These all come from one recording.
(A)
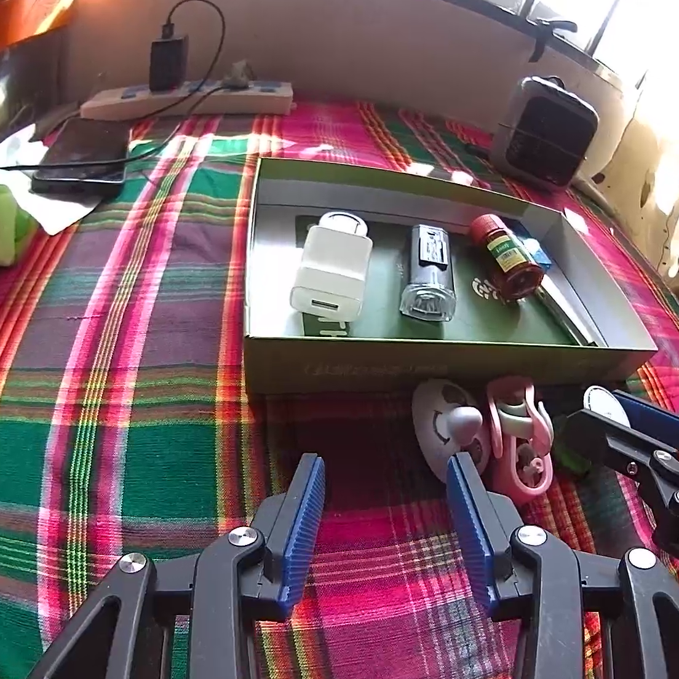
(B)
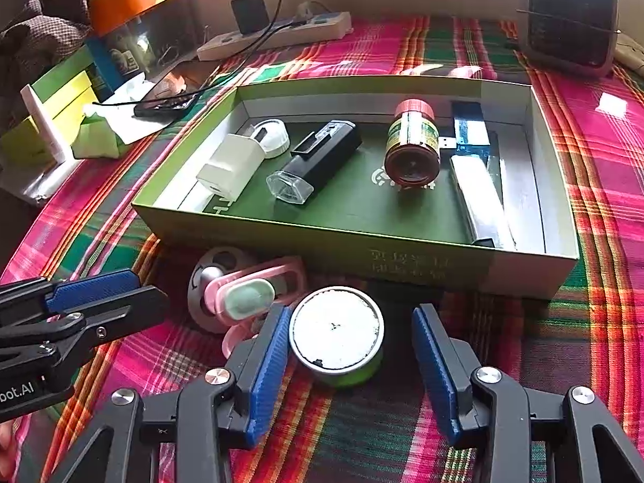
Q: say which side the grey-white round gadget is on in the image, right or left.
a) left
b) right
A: a)
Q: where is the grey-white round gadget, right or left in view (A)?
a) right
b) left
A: a)
